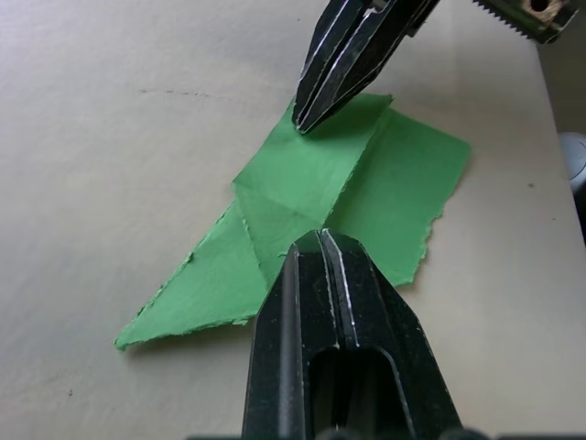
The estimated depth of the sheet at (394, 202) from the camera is 145 millimetres.
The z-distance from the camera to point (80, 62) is 154 millimetres.
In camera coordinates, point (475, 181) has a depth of 159 millimetres.
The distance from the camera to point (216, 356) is 103 millimetres.
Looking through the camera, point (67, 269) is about 112 millimetres away.
